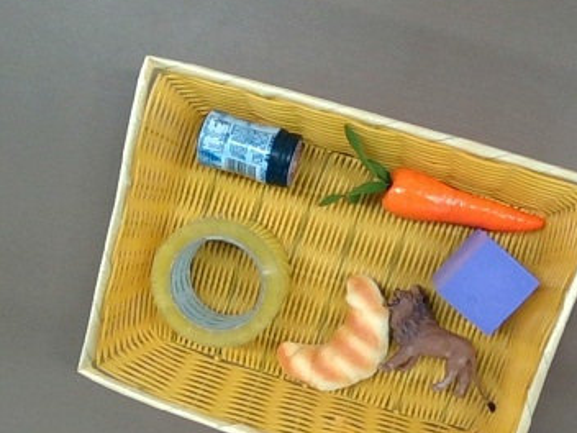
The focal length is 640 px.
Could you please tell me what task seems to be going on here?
Possibly sorting or picking up small objects
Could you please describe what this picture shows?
A yellow woven basket on a plain grey surface holds a roll of clear tape, a small blue-labelled container with a dark lid, a carrot, a purple block, a croissant and a brown lion figure.
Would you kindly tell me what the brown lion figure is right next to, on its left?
A toy croissant
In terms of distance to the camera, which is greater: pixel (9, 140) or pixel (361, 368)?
pixel (9, 140)
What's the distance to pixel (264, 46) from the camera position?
0.59 m
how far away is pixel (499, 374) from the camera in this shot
0.55 m
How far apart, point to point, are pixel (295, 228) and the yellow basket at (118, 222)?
0.15 m
